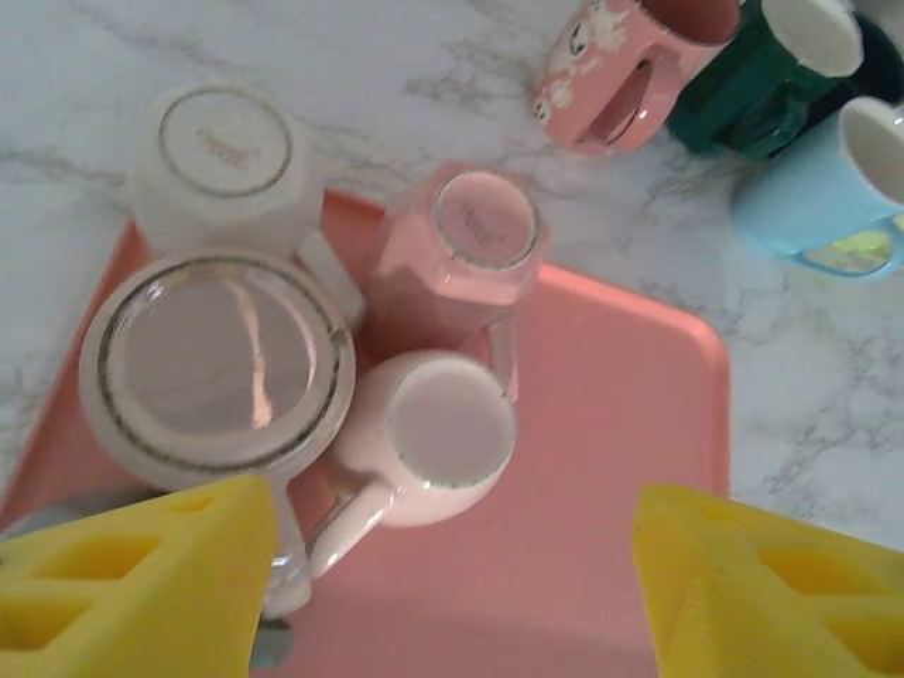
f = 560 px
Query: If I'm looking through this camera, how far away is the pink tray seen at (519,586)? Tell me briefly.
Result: Looks like 30.2 cm.
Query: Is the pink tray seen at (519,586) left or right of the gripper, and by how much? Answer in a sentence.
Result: It's 3.5 cm right.
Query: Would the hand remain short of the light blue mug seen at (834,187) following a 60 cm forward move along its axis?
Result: no
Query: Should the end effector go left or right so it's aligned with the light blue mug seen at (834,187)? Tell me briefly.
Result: Right, no doubt.
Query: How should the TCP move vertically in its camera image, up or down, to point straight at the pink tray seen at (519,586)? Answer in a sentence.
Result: Move down in the image.
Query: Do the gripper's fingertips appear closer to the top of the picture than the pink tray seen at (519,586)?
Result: Yes.
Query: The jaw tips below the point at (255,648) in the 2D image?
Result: No.
